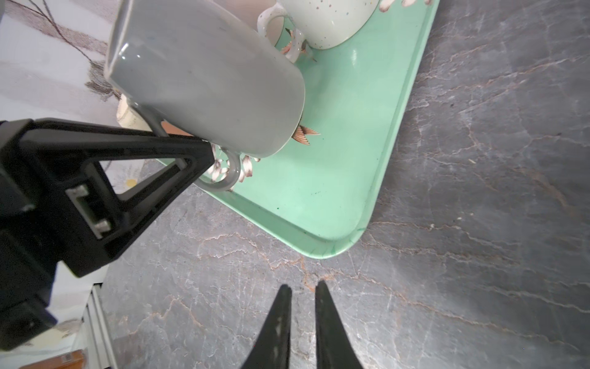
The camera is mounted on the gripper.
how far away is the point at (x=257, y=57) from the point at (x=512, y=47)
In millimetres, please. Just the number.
163

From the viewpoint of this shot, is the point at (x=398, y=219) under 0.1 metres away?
Nope.

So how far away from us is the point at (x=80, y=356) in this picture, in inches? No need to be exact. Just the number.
16

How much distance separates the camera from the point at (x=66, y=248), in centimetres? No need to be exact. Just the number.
10

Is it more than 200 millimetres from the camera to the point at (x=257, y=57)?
Nope.

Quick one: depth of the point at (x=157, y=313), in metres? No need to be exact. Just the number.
0.31

